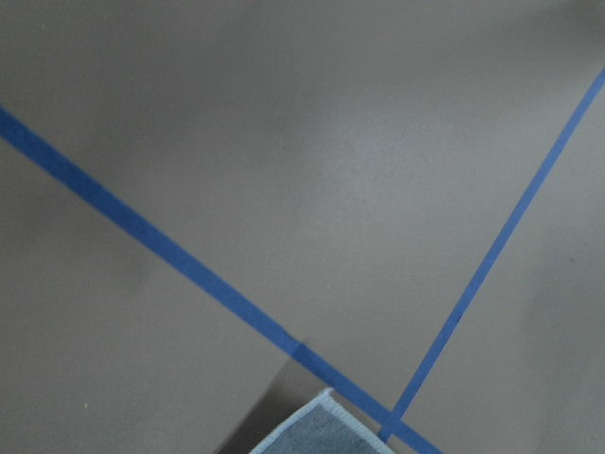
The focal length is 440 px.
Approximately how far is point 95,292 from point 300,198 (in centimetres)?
11.3

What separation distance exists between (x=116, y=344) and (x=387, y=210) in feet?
0.55

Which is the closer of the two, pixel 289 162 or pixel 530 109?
pixel 289 162

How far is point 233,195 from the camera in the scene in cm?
22.8

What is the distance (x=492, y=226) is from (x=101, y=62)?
26.1 centimetres

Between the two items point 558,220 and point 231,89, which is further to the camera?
point 558,220

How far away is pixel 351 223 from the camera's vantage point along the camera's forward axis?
10.23 inches

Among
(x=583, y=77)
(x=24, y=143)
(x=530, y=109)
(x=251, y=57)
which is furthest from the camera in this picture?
(x=583, y=77)

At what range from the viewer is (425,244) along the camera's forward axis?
284 mm

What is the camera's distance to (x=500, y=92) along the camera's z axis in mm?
306

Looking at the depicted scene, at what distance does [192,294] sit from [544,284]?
0.27 m

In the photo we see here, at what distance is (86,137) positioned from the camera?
19.8 centimetres

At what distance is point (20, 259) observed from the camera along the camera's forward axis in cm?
19.0

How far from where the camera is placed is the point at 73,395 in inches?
7.93

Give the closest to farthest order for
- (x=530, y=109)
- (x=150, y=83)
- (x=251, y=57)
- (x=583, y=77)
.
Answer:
(x=150, y=83), (x=251, y=57), (x=530, y=109), (x=583, y=77)

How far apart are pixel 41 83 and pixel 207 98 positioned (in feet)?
0.24

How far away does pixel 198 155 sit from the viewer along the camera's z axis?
220mm

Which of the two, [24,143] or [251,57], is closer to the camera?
[24,143]

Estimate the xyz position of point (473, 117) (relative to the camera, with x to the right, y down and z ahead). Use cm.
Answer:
(11.5, -7.5, 29.6)

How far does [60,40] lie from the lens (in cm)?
19.1

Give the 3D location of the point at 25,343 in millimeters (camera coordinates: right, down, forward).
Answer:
(-122, 51, 192)

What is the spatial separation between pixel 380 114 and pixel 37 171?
0.18 m

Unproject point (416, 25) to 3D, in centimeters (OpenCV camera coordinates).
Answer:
(7.1, -12.6, 27.2)
